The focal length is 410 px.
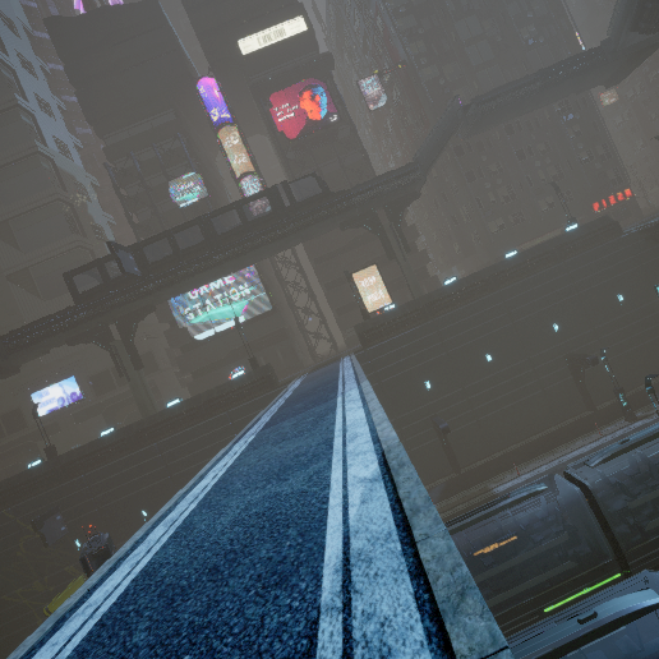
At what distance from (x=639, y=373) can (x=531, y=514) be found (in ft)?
75.4

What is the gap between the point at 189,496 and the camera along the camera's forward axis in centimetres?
885

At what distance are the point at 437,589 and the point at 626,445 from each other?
17692 millimetres

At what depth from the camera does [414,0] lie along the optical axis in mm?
44341

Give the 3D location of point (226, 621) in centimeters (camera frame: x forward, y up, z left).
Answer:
(356, -244, 85)

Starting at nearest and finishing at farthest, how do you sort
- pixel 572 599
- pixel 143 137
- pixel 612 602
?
pixel 612 602 → pixel 572 599 → pixel 143 137

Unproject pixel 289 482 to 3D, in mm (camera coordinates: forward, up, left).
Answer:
(6599, -2409, 609)

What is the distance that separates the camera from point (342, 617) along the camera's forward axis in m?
2.91

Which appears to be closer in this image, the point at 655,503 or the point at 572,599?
the point at 572,599

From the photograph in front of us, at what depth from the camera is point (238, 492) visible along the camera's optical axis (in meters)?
7.39

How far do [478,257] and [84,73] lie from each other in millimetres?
47303

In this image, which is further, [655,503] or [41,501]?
[41,501]

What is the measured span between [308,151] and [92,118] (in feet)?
76.2

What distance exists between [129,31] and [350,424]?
180ft

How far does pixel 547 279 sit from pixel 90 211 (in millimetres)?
55180

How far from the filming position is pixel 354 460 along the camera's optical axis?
6171 millimetres

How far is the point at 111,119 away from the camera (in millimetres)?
45693

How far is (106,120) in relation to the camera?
150ft

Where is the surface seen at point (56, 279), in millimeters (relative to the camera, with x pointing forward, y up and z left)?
(49956, 5958, 31466)

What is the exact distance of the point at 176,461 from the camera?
33296mm

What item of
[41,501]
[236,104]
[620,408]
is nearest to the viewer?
[620,408]

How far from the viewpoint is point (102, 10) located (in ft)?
147

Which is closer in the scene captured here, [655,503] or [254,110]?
[655,503]
